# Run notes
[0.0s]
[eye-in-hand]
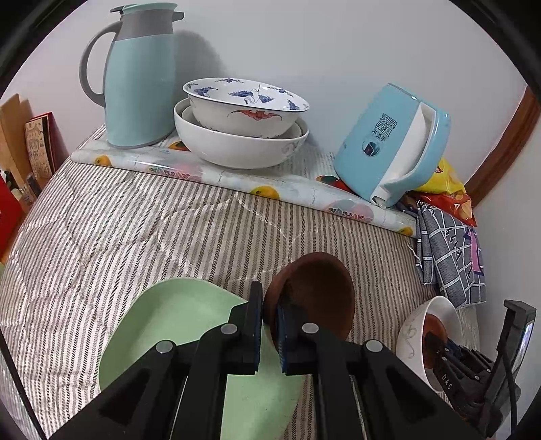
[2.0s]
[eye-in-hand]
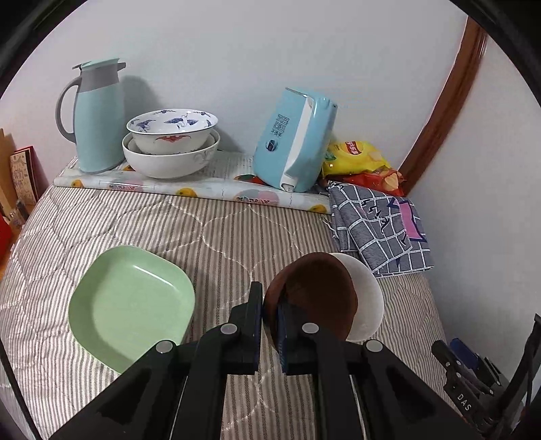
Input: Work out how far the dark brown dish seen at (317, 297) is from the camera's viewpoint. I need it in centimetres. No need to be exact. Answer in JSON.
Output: {"result_cm": 13}
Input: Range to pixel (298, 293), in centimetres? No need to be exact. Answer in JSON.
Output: {"result_cm": 13}
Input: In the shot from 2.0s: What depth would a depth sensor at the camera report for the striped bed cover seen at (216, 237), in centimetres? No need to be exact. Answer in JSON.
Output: {"result_cm": 31}
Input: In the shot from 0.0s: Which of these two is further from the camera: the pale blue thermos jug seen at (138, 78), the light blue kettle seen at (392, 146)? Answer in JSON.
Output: {"result": "light blue kettle"}
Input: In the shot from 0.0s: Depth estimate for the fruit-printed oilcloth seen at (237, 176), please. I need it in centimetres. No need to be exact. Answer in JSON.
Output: {"result_cm": 25}
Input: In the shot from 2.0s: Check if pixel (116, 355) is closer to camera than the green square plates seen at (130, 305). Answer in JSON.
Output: {"result": true}
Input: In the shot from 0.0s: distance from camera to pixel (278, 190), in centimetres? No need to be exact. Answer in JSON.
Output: {"result_cm": 26}
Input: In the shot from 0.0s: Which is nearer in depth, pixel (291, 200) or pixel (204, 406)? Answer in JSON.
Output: {"result": "pixel (204, 406)"}
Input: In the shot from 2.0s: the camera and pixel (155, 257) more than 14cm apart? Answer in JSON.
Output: {"result": true}
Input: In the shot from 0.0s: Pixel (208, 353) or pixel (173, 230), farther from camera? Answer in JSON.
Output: {"result": "pixel (173, 230)"}
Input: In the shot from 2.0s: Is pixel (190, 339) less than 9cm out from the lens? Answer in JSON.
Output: {"result": false}
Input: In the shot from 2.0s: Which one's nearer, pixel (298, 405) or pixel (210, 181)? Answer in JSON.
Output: {"result": "pixel (298, 405)"}
